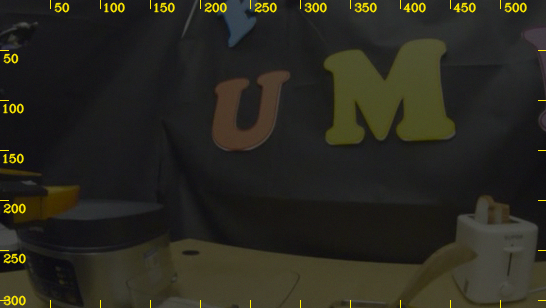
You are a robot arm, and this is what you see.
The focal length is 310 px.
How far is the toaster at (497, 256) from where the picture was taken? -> 39.3 centimetres
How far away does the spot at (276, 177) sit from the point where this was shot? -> 96.2 centimetres
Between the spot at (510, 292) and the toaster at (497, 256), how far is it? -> 7.9 centimetres
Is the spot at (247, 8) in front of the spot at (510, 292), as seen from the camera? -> No
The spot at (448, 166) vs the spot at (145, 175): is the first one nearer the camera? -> Yes
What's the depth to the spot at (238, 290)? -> 58.6 centimetres
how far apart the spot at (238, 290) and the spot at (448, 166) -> 56.2 centimetres
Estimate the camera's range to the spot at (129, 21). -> 127.2 centimetres
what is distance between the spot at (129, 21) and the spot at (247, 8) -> 57.2 centimetres
